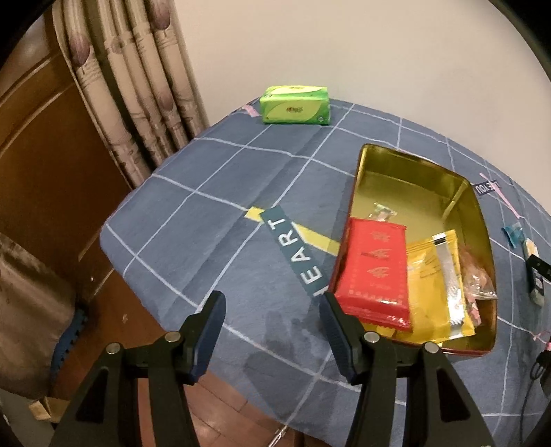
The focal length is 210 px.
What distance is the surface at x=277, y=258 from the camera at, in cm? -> The surface at x=277, y=258 sits 21.5 cm from the camera.
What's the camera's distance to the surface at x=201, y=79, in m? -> The surface at x=201, y=79 lies at roughly 0.652 m from the camera.
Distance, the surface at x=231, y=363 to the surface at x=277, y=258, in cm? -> Taking depth into account, the surface at x=231, y=363 and the surface at x=277, y=258 are 11.3 cm apart.
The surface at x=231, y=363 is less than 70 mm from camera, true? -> No
